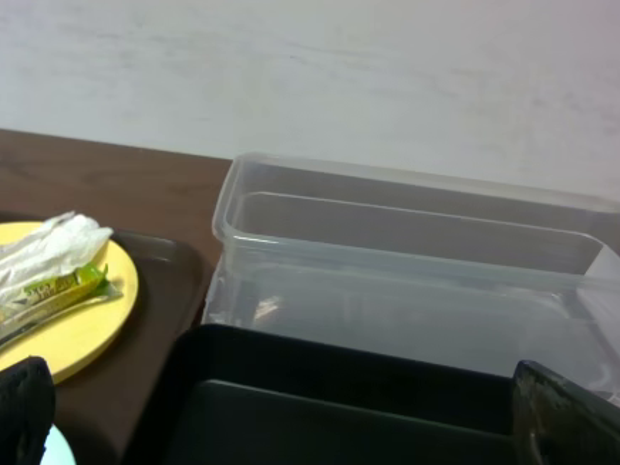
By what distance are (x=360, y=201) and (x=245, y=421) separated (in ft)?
0.631

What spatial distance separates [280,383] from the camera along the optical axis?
29.6 cm

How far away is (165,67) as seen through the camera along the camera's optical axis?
1.805 ft

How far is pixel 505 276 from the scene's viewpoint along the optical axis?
276 mm

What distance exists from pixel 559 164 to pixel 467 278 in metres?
0.423

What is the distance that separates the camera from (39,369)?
8.7 centimetres

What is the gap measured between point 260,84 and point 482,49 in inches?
10.27

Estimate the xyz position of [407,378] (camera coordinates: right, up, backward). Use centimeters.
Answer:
(6.0, -9.1, -29.1)

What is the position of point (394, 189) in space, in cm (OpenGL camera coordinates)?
(6.7, 3.5, -38.0)

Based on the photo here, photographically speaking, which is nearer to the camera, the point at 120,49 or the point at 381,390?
the point at 381,390

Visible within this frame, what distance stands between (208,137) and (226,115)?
39 millimetres

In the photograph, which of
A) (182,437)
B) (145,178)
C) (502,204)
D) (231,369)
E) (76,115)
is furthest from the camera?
(76,115)

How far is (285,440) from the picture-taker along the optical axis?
0.891 feet

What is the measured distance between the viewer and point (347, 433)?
0.929ft

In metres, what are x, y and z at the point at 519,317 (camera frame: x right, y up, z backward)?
(0.132, -0.054, -0.303)

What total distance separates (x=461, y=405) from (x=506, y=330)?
0.059m

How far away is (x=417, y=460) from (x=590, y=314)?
0.139m

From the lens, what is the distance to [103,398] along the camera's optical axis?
27.1 centimetres

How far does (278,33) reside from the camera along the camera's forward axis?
0.532m

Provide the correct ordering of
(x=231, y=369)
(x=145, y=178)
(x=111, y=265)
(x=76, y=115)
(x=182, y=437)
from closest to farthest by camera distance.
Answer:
1. (x=182, y=437)
2. (x=231, y=369)
3. (x=111, y=265)
4. (x=145, y=178)
5. (x=76, y=115)

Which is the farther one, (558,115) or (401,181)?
(558,115)

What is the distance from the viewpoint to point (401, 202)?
0.386m

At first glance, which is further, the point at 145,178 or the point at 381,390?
the point at 145,178
